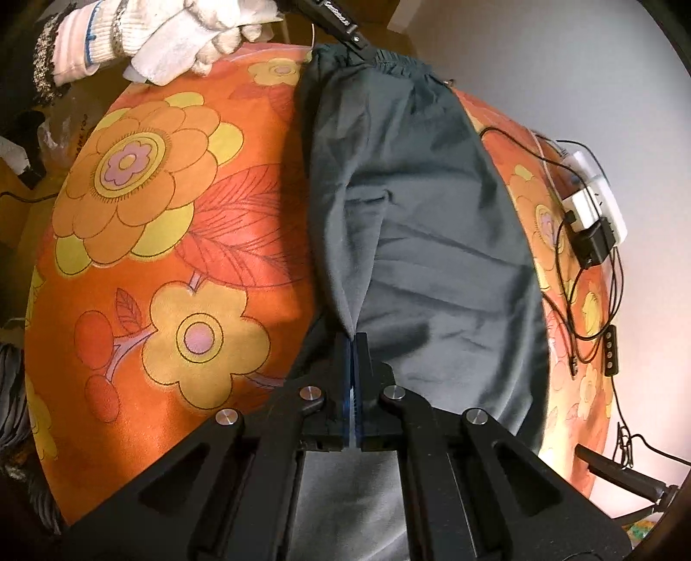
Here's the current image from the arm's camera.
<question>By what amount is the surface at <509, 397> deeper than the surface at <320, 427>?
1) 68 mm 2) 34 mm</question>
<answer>1</answer>
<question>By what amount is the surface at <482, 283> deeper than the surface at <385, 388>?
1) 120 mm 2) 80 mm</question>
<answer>2</answer>
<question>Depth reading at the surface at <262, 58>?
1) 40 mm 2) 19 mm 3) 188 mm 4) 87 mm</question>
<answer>3</answer>
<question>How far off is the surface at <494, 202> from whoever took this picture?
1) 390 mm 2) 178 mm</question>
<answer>2</answer>
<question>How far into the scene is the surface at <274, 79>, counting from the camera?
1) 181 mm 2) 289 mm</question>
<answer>1</answer>
